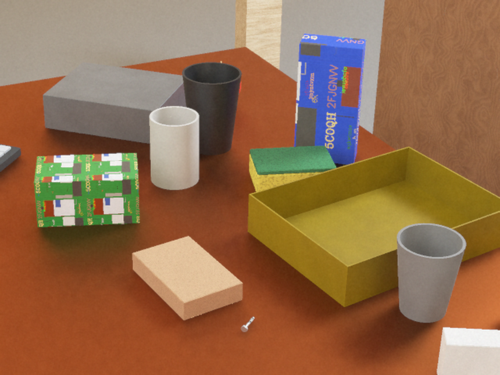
the sponge at pixel (287, 164) camera range (m): 1.36
which nearer the box at pixel (87, 190) or the point at (415, 4): box at pixel (87, 190)
the point at (430, 216) z distance from camera (m): 1.31
farther target (the point at (411, 213), the point at (357, 356)): point at (411, 213)
